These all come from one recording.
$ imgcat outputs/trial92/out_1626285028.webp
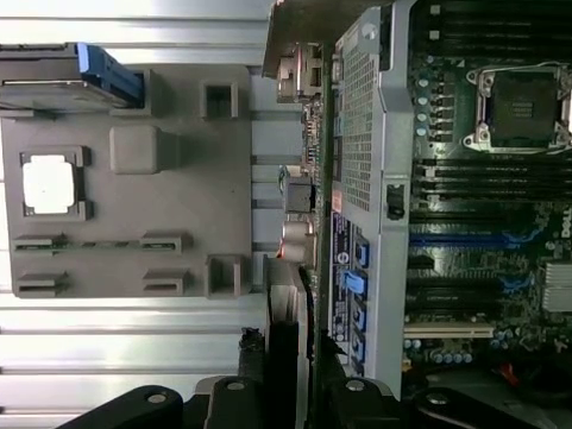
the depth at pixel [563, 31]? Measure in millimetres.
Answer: 406 mm
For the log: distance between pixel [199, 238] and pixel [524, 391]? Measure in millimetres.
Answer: 301 mm
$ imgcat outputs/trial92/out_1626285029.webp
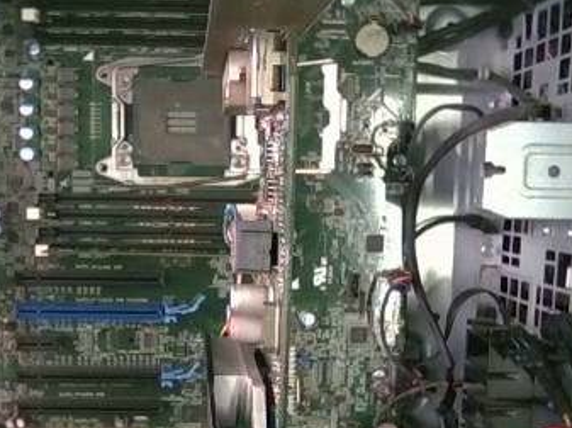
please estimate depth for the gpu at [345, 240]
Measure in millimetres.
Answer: 424 mm
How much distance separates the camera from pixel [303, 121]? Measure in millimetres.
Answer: 414 mm
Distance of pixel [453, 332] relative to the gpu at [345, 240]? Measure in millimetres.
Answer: 92 mm
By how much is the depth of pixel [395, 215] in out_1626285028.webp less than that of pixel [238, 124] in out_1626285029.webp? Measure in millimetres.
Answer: 143 mm
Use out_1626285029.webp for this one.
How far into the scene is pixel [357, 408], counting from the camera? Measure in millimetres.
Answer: 430 mm
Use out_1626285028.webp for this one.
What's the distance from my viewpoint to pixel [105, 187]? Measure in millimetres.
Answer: 410 mm
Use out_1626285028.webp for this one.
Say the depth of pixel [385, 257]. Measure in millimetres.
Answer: 268 mm
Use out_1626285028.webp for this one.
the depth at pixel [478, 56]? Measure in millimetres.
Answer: 405 mm
